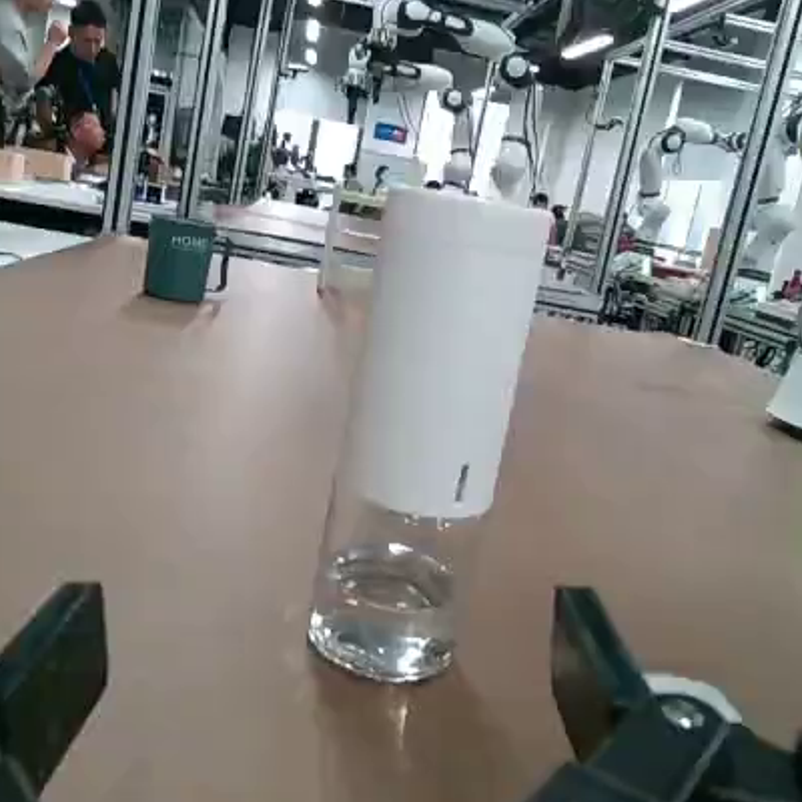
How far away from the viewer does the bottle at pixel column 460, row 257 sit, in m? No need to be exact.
about 0.25 metres

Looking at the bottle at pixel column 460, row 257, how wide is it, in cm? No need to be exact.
about 6 centimetres

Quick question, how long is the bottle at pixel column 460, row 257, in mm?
about 177 millimetres

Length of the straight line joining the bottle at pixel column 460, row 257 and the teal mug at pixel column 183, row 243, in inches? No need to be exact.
about 29 inches

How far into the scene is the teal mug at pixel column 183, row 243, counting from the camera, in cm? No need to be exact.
about 93 centimetres

